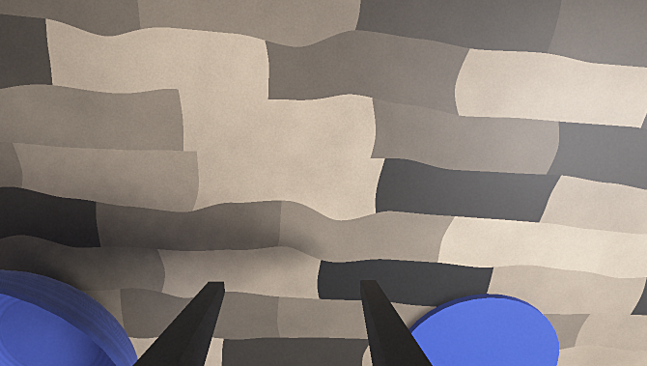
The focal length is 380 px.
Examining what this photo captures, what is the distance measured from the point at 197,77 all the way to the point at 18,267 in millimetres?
147

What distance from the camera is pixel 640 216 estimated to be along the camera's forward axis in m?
0.21

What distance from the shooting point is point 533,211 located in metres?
0.20

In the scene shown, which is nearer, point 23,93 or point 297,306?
point 23,93

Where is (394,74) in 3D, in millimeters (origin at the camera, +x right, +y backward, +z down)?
(32, -176, -49)

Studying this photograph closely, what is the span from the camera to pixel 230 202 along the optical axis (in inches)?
7.57

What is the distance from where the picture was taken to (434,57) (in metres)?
0.17

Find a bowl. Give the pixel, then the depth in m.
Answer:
(6,353), 0.211 m

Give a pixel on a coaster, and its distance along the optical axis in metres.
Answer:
[489,352], 0.229 metres

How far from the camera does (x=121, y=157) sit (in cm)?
18.2

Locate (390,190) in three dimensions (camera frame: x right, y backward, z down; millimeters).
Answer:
(34, -195, 4)

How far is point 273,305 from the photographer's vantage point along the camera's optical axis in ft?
0.70

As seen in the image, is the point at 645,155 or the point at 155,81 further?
the point at 645,155

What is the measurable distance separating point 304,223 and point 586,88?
15.0 cm

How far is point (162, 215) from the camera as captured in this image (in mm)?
193

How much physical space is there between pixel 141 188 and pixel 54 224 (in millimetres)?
52

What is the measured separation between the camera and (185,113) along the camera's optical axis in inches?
6.96

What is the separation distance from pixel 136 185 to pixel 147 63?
0.06 metres
